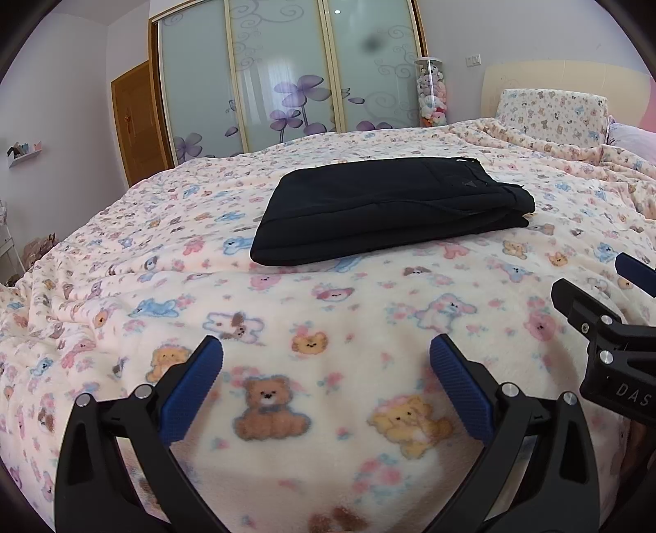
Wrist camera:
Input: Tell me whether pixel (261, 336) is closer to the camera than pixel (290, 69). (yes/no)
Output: Yes.
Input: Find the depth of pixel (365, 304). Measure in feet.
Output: 0.5
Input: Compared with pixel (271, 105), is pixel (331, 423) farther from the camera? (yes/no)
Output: No.
